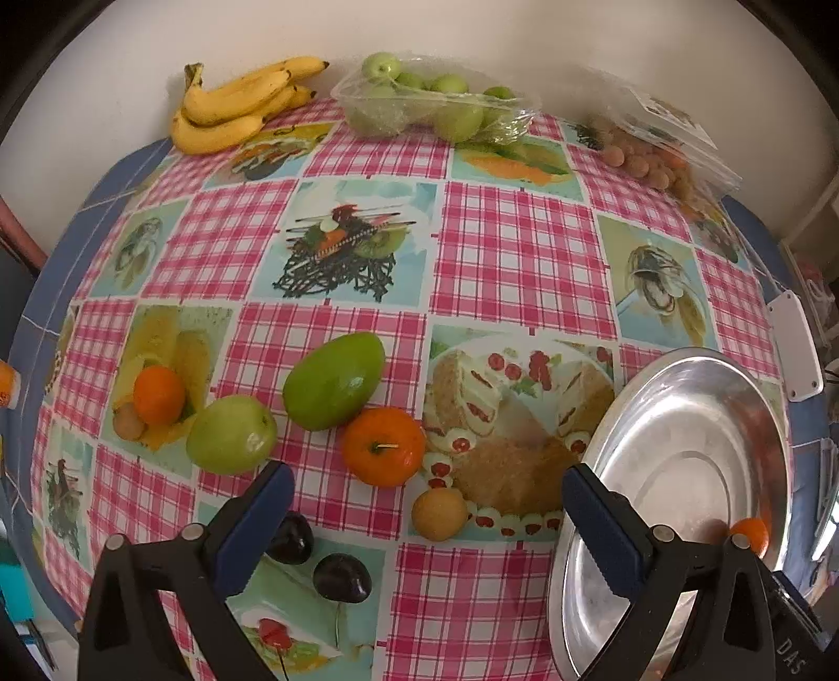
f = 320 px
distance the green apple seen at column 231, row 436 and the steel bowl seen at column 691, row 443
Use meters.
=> about 0.270 meters
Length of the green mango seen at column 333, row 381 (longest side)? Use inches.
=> about 2.1 inches
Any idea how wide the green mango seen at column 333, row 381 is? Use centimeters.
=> about 3.5 centimeters
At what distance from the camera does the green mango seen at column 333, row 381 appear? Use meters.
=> about 0.138 meters
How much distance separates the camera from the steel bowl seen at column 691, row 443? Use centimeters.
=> about 15.7 centimeters
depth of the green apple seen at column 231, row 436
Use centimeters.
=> about 12.7 centimeters
